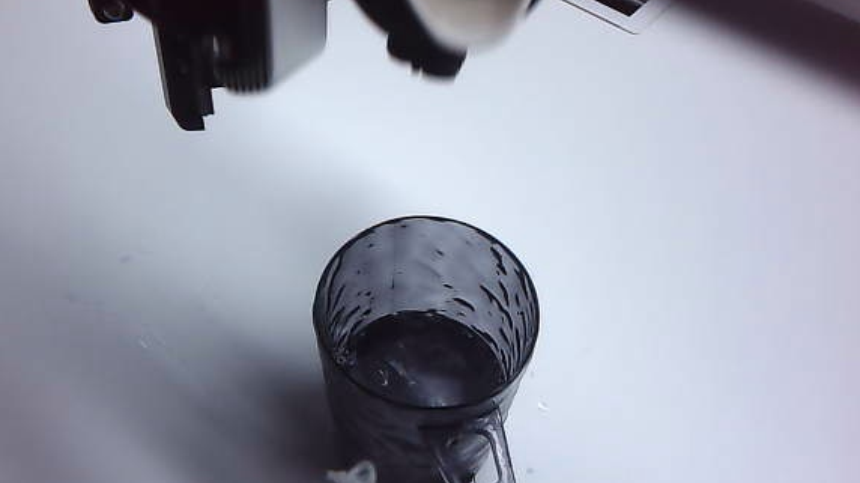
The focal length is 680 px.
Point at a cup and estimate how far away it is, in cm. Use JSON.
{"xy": [427, 306], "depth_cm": 29.7}
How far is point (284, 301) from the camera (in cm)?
34.4
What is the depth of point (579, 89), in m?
0.45
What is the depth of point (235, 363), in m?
0.32
